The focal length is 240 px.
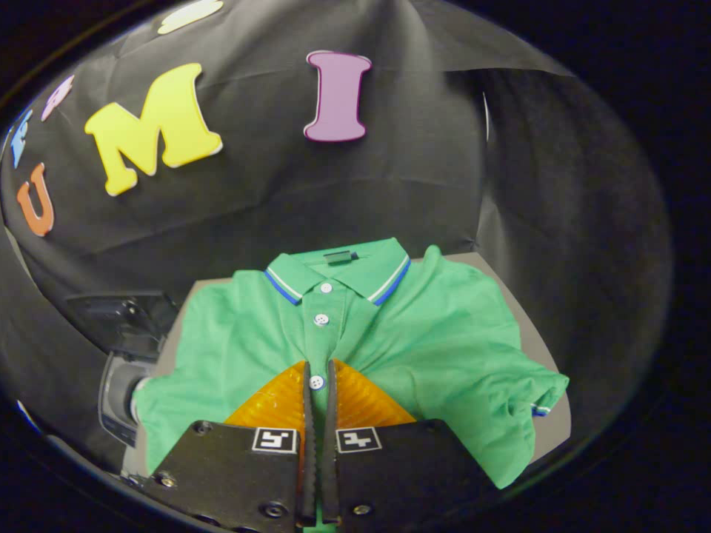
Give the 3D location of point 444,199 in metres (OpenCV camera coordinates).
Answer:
(0.238, -0.200, 0.576)

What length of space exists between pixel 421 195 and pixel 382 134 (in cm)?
20.1

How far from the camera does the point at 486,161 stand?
0.484 m

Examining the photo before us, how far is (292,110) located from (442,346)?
0.549m

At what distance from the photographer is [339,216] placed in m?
0.623

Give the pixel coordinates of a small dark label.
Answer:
(340, 257)

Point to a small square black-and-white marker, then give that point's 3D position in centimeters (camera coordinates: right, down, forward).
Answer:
[275, 440], at (-2.3, 6.6, 5.4)

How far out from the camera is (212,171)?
0.436 meters

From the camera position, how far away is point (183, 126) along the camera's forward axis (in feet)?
1.069

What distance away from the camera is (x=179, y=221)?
0.485m

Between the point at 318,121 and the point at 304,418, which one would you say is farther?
the point at 318,121

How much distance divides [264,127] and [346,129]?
0.186m

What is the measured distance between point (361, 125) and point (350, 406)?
57.9 centimetres

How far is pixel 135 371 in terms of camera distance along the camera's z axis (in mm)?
298

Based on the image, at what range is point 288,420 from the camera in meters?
0.073

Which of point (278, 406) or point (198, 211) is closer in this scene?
point (278, 406)

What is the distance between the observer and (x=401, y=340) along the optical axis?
0.525 ft

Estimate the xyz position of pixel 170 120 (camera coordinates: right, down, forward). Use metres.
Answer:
(-0.390, -0.384, 0.300)

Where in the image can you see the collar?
(390, 285)

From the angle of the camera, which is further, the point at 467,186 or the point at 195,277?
the point at 195,277

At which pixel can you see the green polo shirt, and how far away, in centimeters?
(435, 348), 15.0 centimeters
